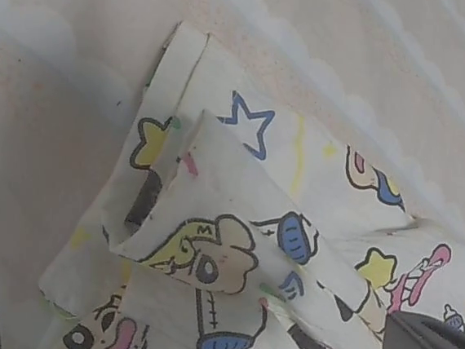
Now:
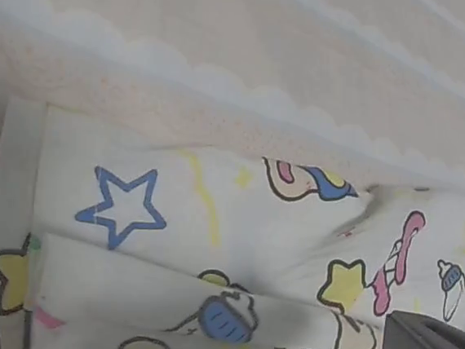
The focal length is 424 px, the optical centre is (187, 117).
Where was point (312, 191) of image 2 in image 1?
[374, 187]
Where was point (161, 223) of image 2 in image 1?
[262, 154]
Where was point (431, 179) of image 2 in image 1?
[462, 235]
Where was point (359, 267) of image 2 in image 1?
[392, 261]
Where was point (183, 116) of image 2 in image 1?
[293, 90]
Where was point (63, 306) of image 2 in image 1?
[203, 161]
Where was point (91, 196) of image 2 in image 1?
[224, 110]
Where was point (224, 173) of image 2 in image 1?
[318, 138]
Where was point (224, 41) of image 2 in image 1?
[338, 49]
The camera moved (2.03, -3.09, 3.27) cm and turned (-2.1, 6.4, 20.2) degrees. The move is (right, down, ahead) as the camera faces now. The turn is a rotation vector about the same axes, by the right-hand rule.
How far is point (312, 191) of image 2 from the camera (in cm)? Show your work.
In image 1: (374, 187)
Lens distortion: too large to triangulate
Estimated depth ≈ 15.8 cm
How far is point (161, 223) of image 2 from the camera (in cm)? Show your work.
In image 1: (262, 154)
Lens distortion: small
With the camera's turn undone = (262, 154) rotated by (2.1, -6.4, -20.2) degrees = (220, 119)
Disparity in y = 119 − 223 = -104 px
Pixels from centre = 119 − 117 = 2 px
Depth = (focal length × move down − pixels from centre × move ahead) / disparity = (424 × (-3.09) − 2 × 3.27) / (-104) = (-1310.16 − 6.54) / (-104) = -1316.7 / (-104) = 12.7 cm
